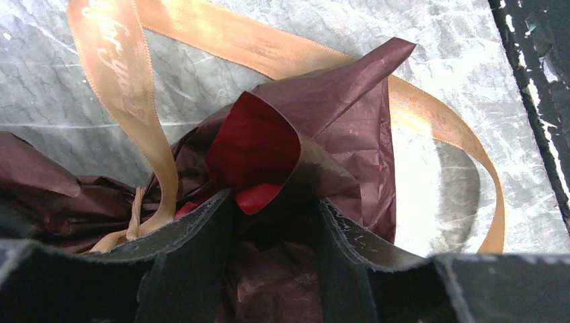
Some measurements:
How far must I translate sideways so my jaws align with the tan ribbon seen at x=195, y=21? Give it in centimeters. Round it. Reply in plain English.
The lateral offset of the tan ribbon seen at x=195, y=21 from the gripper fingertips is 4 cm left.
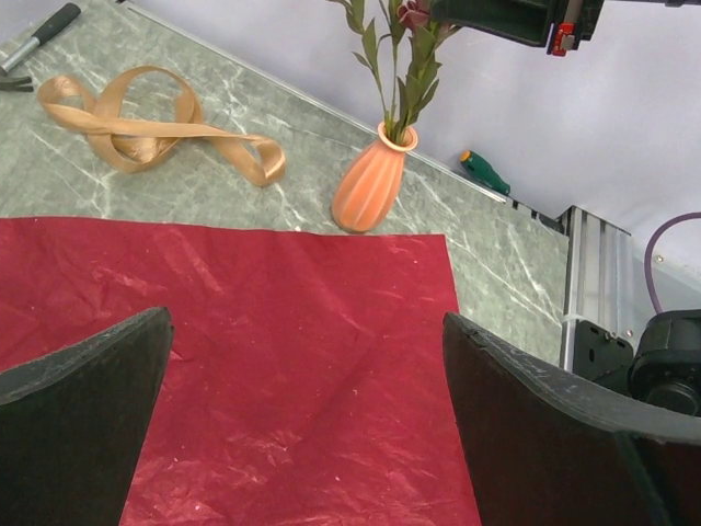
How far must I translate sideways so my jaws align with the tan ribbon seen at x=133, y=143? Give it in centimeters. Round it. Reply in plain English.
The lateral offset of the tan ribbon seen at x=133, y=143 from the gripper fingertips is 19 cm left.
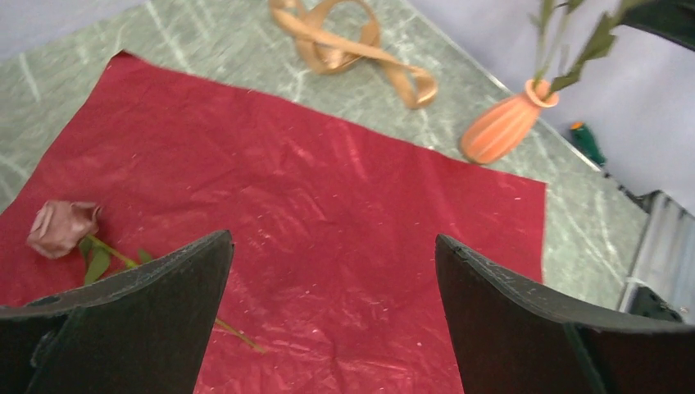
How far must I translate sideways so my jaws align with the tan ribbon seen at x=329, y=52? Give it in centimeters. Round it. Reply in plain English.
The lateral offset of the tan ribbon seen at x=329, y=52 from the gripper fingertips is 2 cm left.
